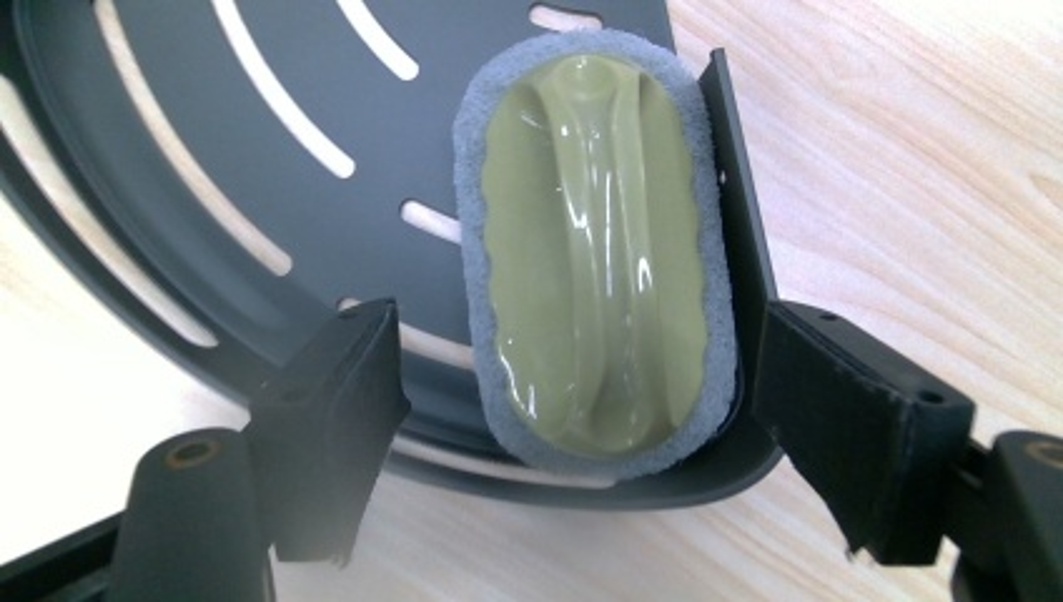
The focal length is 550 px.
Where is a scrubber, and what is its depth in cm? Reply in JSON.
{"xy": [600, 284], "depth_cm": 14.0}
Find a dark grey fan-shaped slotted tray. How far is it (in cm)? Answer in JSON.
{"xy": [349, 252], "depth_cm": 19.0}
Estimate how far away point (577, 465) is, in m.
0.163
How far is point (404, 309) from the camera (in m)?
0.190
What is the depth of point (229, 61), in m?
0.191
